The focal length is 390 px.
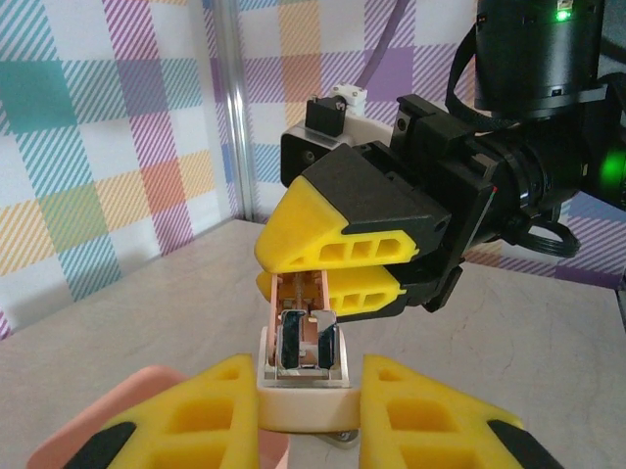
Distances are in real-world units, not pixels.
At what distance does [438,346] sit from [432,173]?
34.5 centimetres

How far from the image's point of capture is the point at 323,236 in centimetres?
14.1

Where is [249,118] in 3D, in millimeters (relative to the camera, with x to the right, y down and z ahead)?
(-140, -255, 847)

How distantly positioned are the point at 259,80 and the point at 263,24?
0.105 meters

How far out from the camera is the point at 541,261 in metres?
0.661

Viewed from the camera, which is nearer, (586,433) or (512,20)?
(512,20)

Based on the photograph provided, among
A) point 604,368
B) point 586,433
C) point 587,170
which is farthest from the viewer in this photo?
point 604,368

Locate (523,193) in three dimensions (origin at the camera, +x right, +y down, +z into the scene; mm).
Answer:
(104, -20, 191)

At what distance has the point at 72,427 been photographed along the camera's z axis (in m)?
0.322

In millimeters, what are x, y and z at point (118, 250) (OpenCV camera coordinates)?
(-334, 27, 650)

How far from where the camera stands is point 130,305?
568 mm

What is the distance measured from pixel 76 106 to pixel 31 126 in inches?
2.86

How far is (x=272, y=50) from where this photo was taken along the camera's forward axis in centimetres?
76.3

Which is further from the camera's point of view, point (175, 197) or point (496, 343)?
point (175, 197)

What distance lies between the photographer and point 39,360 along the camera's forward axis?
0.461 meters

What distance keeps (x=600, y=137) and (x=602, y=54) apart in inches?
1.66

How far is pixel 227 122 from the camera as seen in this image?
2.753 feet

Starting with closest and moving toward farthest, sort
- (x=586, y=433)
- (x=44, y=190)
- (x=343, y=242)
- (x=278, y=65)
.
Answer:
(x=343, y=242) → (x=586, y=433) → (x=44, y=190) → (x=278, y=65)

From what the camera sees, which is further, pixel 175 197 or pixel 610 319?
pixel 175 197

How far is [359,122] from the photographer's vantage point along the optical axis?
0.722 feet

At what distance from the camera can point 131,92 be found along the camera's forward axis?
63.5cm

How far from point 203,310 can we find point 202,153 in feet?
1.248

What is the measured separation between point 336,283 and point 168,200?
634mm
